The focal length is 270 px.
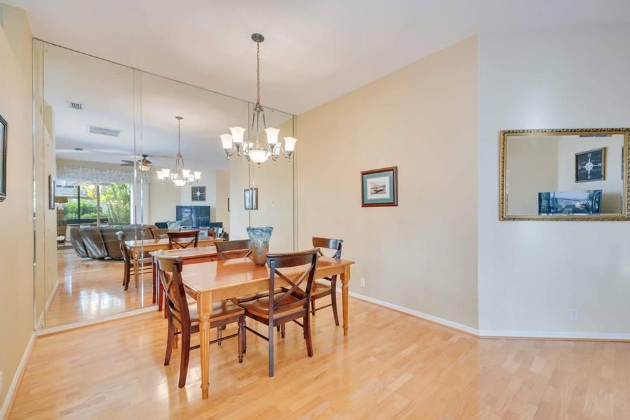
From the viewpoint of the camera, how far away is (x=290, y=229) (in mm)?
4990

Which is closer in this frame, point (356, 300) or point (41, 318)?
point (41, 318)

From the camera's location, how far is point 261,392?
1860 mm

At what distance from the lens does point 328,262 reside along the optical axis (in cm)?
272

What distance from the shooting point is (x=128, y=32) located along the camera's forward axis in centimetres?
266

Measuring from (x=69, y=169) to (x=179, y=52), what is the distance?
191 cm

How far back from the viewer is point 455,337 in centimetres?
263

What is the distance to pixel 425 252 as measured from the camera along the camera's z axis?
310cm

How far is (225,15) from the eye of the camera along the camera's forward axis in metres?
2.43

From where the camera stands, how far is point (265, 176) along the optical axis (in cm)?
507

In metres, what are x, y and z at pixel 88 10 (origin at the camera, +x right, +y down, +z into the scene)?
(-1.92, -1.70, 2.39)

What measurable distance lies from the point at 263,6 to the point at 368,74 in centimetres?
157

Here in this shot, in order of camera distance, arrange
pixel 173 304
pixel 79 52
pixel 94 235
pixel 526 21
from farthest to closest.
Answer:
pixel 94 235 → pixel 79 52 → pixel 526 21 → pixel 173 304

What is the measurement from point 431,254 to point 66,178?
4.32 metres

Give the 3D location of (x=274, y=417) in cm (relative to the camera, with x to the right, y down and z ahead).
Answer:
(-24, 124, 164)

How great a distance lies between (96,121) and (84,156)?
2.00ft

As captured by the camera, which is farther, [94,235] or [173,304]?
[94,235]

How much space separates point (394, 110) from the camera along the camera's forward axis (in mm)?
3398

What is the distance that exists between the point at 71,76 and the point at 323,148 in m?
3.24

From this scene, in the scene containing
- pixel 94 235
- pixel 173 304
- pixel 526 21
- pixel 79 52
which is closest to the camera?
pixel 173 304

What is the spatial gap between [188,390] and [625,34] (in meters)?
4.73

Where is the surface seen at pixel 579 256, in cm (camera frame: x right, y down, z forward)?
(251, 44, 255)

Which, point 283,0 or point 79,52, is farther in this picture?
point 79,52
